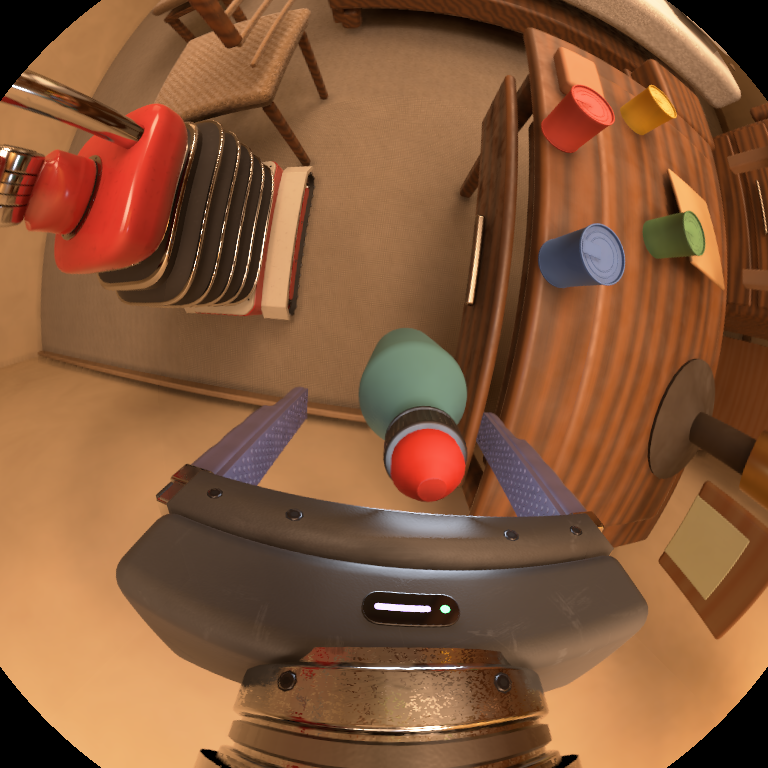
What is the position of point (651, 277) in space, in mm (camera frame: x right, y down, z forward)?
(391, -156, 270)

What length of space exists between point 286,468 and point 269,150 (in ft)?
4.317

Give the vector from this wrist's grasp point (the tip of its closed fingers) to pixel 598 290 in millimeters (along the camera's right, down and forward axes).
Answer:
(271, -145, 80)

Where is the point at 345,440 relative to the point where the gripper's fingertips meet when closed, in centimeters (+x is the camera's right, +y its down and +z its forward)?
(-14.6, 17.9, 80.4)

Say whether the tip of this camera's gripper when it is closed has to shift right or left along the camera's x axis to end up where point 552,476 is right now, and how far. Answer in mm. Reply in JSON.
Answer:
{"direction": "right", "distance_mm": 74}

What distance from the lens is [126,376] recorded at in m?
1.129

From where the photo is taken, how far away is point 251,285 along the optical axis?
2.722 ft

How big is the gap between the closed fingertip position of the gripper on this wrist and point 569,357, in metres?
0.258

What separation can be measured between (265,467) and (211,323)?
50.06 inches

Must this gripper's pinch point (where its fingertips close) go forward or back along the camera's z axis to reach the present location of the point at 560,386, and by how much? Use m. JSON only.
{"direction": "forward", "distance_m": 0.116}

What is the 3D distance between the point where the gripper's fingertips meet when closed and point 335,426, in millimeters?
939

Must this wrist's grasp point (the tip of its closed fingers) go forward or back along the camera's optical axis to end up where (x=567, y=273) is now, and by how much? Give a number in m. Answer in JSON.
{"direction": "forward", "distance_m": 0.032}

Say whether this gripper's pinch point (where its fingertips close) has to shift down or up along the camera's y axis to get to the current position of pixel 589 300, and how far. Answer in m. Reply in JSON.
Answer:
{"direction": "up", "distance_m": 0.130}

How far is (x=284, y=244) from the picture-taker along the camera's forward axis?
0.894 metres

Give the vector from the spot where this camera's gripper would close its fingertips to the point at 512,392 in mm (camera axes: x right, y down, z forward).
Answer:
(153, -13, 129)

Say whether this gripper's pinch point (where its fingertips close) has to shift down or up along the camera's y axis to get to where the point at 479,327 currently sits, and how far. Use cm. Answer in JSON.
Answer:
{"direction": "up", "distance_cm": 10.8}

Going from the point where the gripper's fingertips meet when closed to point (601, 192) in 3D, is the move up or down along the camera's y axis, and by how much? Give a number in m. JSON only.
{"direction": "up", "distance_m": 0.285}

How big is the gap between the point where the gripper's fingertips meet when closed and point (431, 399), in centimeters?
7.1

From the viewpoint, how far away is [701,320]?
0.275 metres

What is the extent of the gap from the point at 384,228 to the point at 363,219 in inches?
3.63
